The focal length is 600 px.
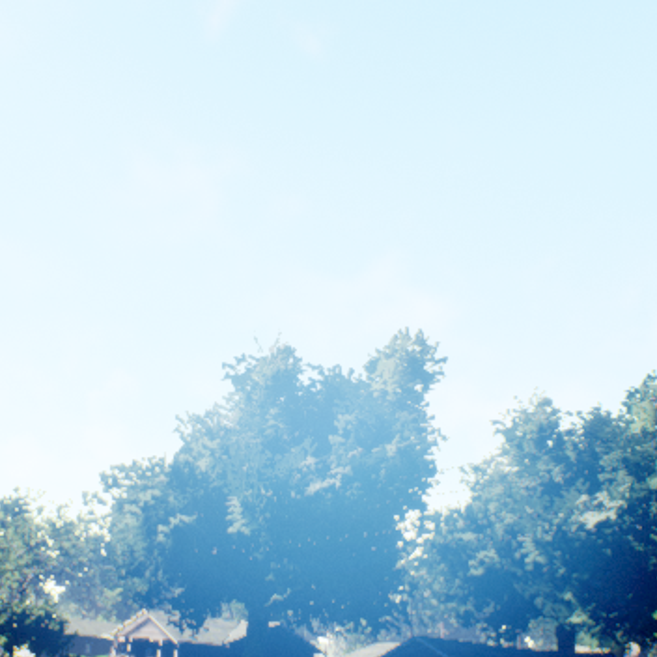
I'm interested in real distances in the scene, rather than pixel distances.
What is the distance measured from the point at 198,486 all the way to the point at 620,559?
30.2 meters

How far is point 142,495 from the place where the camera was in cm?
3108

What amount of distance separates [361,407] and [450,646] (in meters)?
15.2

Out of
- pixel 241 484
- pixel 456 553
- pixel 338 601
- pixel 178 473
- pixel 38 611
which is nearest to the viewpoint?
pixel 241 484

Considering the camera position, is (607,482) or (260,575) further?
(607,482)

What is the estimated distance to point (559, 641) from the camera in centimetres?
4822

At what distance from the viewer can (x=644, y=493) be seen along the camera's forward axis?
42.3 metres

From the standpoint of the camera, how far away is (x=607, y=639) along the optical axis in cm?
6774

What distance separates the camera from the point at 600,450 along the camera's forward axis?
4674 cm

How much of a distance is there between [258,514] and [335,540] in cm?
422

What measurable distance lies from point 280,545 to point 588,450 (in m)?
31.8

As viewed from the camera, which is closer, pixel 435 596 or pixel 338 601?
pixel 338 601

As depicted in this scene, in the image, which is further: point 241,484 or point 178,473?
point 178,473

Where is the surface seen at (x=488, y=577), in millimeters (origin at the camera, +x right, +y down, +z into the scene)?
(12613, 20569, 46682)

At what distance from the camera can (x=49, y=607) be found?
56129 millimetres

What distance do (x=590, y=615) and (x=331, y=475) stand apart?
2672 cm

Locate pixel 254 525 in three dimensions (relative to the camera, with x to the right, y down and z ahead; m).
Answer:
(-3.72, 10.10, 28.33)

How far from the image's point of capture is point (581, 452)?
5068cm

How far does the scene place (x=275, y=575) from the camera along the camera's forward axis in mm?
33246

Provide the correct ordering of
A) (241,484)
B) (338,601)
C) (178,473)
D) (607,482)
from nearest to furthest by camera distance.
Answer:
(241,484)
(338,601)
(178,473)
(607,482)

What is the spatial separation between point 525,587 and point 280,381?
25.6 m

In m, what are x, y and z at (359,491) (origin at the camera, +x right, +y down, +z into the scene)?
(1.57, 9.31, 31.78)

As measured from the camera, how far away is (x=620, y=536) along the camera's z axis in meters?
42.5
